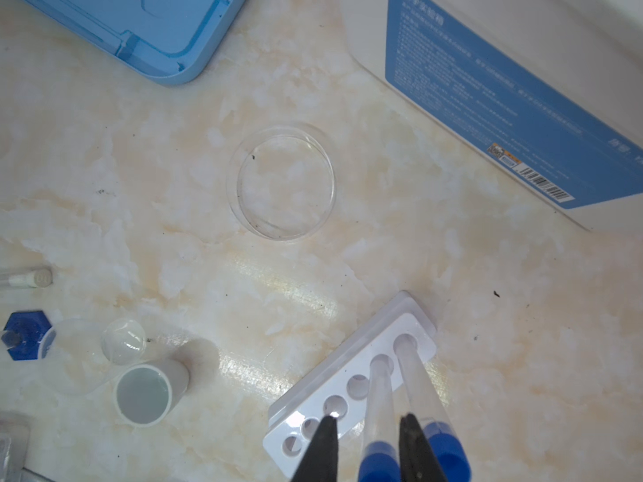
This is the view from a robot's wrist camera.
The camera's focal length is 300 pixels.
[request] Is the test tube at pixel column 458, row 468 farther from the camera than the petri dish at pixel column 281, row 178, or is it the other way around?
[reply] the petri dish
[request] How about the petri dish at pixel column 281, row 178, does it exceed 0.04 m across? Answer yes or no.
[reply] yes
